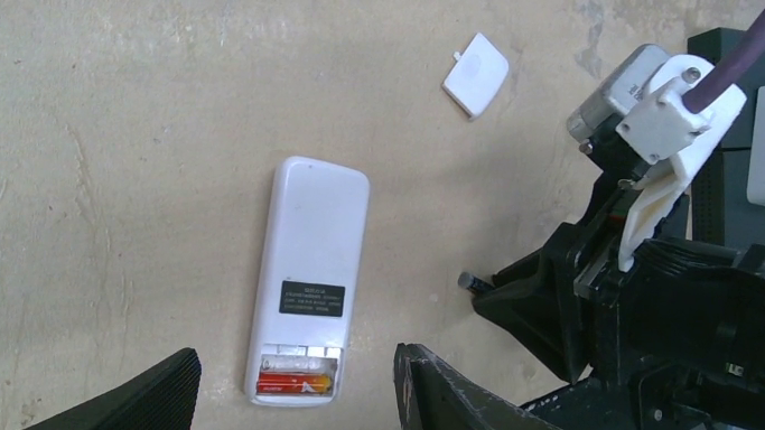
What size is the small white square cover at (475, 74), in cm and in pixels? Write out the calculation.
True size ≈ 3.8 cm
Endpoints: (455, 54), (495, 94)
Size in the image = √((495 - 455)² + (94 - 54)²) = 57 px
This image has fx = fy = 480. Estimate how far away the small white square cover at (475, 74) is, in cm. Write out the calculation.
Distance from the camera = focal length · true size / size in the image = 480 · 3.8 / 57 = 32.0 cm
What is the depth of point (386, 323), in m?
0.301
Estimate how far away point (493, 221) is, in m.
0.334
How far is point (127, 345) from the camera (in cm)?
23.6
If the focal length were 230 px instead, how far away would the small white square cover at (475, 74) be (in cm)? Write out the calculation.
Distance from the camera = focal length · true size / size in the image = 230 · 3.8 / 57 = 15.3 cm
